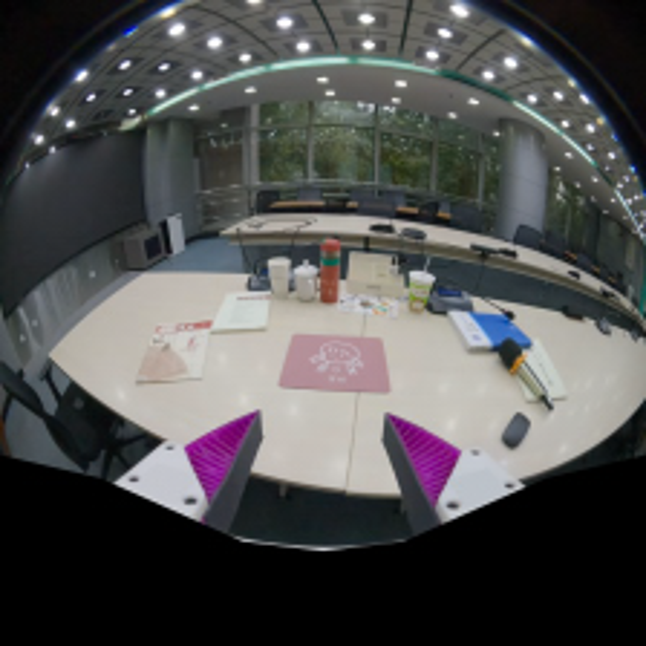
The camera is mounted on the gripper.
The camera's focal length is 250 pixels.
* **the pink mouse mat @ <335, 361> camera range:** 25 inches.
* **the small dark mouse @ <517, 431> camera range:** 15 inches.
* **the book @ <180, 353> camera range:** 25 inches.
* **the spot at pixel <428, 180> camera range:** 179 inches.
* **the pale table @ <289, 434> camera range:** 18 inches.
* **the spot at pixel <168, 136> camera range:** 121 inches.
